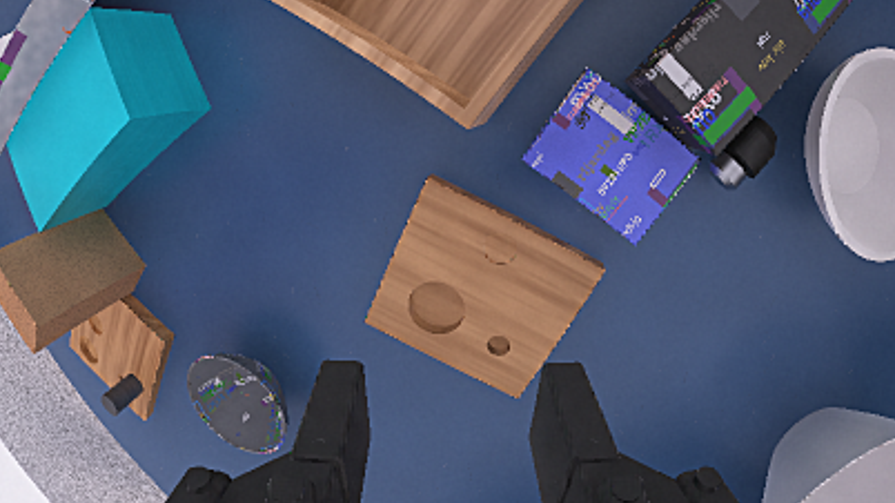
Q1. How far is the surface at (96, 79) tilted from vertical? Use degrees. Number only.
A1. 90

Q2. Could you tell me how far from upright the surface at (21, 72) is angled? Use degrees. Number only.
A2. 39

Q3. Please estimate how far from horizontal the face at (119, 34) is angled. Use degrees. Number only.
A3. 90

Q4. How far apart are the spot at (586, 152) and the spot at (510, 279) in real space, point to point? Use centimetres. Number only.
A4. 7.3

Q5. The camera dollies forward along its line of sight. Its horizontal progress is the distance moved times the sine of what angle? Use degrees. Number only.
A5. 21

